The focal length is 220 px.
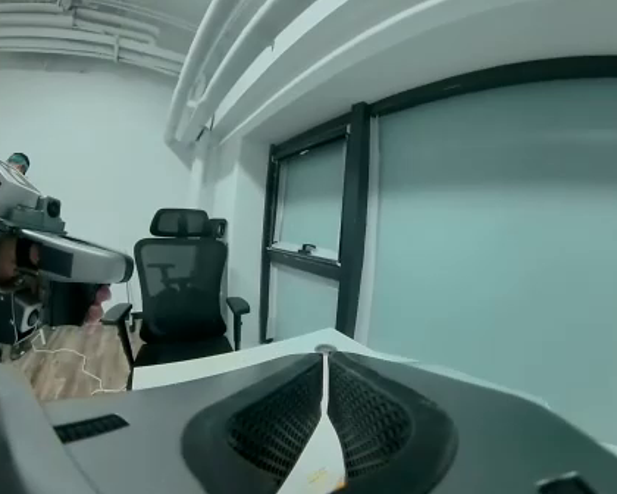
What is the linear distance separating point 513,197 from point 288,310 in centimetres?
159.8

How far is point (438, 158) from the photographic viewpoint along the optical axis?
82.3cm

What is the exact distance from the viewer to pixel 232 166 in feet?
5.808

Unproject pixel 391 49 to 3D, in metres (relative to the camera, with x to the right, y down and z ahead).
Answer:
(0.290, -0.730, 0.613)

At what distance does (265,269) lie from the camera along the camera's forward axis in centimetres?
188.9

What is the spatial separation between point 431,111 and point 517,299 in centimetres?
87.8

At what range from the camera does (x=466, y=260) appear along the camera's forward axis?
2.449 ft

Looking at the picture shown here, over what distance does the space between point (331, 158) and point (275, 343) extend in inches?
44.43

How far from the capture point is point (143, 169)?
2032 millimetres

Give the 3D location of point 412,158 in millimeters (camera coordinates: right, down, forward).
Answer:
(481, -418, 927)

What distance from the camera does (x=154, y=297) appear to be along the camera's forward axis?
110.2cm

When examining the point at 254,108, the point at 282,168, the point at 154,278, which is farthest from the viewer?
the point at 282,168

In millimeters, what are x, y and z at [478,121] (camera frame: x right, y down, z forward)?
(676, -510, 670)

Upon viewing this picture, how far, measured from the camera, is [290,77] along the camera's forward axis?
1136 mm

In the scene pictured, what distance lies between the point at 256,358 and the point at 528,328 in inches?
36.11

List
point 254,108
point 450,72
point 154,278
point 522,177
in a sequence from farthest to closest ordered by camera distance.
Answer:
point 254,108 > point 154,278 > point 450,72 > point 522,177

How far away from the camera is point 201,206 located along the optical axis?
213.8cm

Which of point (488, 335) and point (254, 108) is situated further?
point (254, 108)

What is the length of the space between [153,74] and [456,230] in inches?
128.23

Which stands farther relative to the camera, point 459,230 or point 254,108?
point 254,108

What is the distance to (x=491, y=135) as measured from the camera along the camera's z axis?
2.091 feet

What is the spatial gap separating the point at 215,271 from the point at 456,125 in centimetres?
145.9

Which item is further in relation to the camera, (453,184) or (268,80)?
(268,80)
